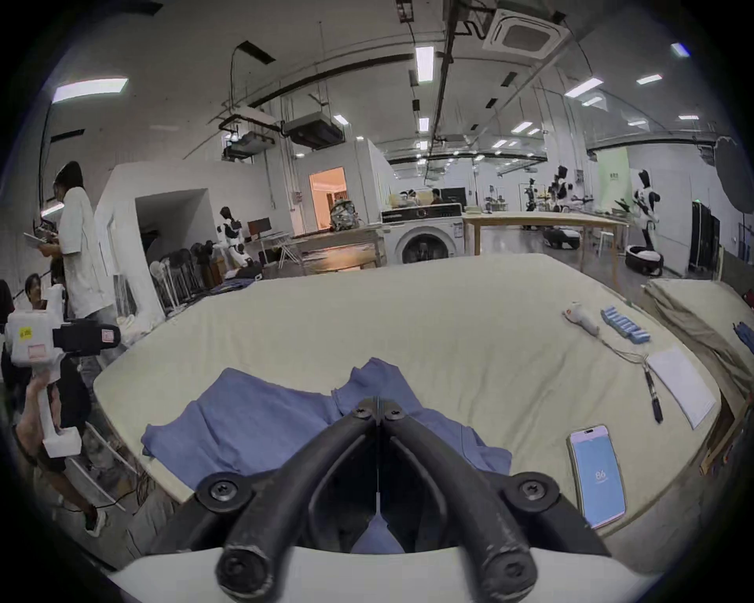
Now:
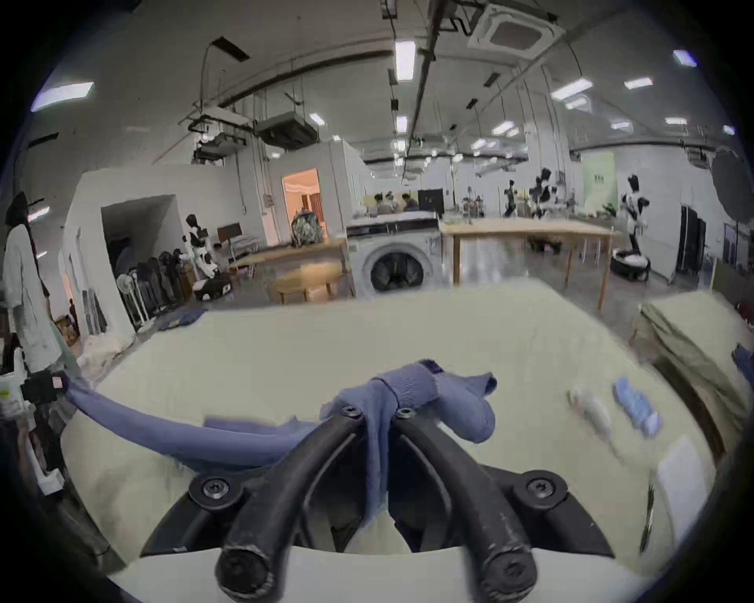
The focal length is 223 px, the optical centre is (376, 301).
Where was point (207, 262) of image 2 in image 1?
[240, 252]
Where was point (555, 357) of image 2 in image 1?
[553, 292]
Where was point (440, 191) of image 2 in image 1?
[462, 190]
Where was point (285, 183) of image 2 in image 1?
[313, 181]
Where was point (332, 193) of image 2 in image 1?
[358, 191]
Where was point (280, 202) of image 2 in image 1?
[308, 199]
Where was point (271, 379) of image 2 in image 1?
[332, 308]
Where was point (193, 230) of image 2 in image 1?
[227, 221]
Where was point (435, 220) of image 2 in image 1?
[458, 208]
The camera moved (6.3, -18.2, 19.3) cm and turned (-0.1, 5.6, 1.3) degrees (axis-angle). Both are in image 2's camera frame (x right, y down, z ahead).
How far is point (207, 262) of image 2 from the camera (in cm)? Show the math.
In image 1: (240, 252)
Lens distortion: too large to triangulate
Depth ≈ 315.7 cm
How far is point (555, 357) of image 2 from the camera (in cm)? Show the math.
In image 1: (553, 292)
Lens distortion: too large to triangulate
Depth ≈ 43.0 cm
